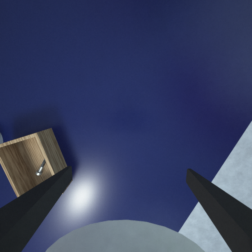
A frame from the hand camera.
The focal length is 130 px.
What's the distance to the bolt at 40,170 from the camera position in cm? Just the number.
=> 26.4
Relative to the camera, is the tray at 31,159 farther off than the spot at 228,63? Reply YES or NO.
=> YES.
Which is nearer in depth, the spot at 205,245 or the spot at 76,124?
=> spot at 76,124
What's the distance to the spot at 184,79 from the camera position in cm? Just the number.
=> 23.7
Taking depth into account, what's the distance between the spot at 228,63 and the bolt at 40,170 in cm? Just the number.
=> 40.3
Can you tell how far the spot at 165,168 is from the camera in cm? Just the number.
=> 26.9
